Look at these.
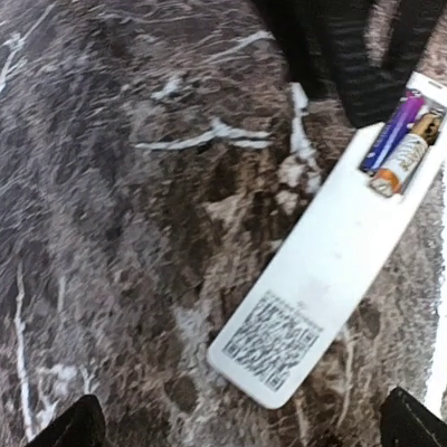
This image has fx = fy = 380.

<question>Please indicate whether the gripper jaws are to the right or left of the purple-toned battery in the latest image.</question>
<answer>left</answer>
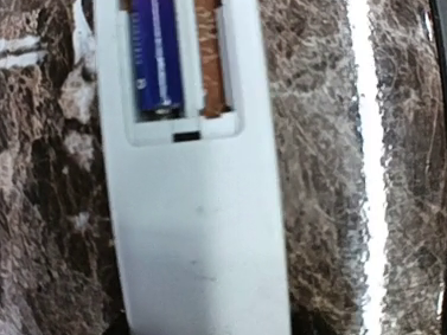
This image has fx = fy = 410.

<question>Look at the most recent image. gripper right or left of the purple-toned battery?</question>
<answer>right</answer>
